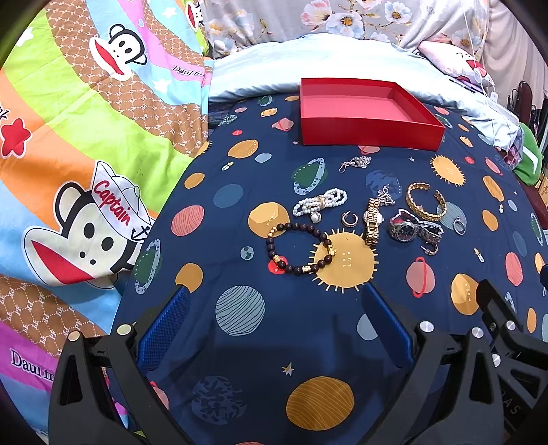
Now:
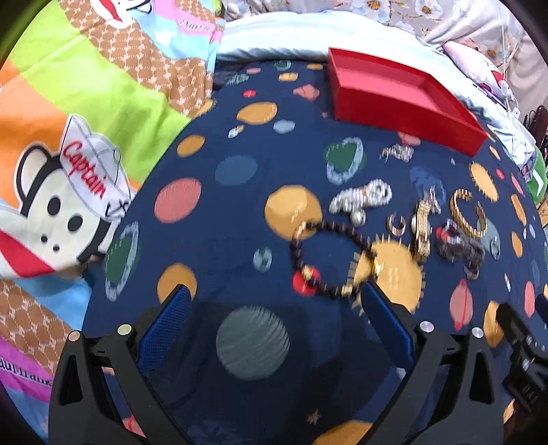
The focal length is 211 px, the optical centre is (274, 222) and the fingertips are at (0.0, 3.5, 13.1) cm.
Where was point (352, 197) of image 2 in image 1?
[310, 203]
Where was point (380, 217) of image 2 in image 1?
[336, 215]
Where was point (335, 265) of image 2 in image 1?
[298, 253]
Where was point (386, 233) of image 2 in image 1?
[341, 227]
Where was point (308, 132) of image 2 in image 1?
[281, 160]
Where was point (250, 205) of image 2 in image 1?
[238, 219]
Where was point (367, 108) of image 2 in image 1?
[327, 131]
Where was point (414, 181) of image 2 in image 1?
[369, 184]
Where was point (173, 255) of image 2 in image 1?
[186, 258]
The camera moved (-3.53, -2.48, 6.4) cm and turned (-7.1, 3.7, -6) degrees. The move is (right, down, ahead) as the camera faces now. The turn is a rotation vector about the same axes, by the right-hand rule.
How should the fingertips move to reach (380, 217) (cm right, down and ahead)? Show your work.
In image 1: (336, 215)
Lens distortion: too large to triangulate
Depth by eye ≈ 16.3 cm
Right of the camera ≈ 9.0 cm
Down from the camera ≈ -0.4 cm
From the fingertips = (right, down, depth) - fingertips = (9.0, -0.4, 16.3) - (0.0, 3.5, 13.1) = (9.0, -3.9, 3.2) cm
Is that point where the fingertips would close? no
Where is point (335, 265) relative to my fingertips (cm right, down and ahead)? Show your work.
In image 1: (298, 253)
Lens distortion: small
Corrected for the turn = (298, 253) rotated by (7.1, -3.7, 6) degrees = (282, 228)
Disparity in x = 282 - 335 = -53 px
Pixels from centre = 282 - 274 = 8 px
Depth = (focal length * move right - pixels from centre * move ahead) / disparity = (211 * (-3.53) - 8 * 6.4) / (-53) = (-744.83 - 51.2) / (-53) = -796.03 / (-53) = 15.0 cm
Right of the camera ≈ 4.5 cm
Down from the camera ≈ 3.2 cm
From the fingertips = (right, down, depth) - fingertips = (4.5, 3.2, 15.0) - (0.0, 3.5, 13.1) = (4.5, -0.3, 1.9) cm
Is that point where the fingertips would close? no
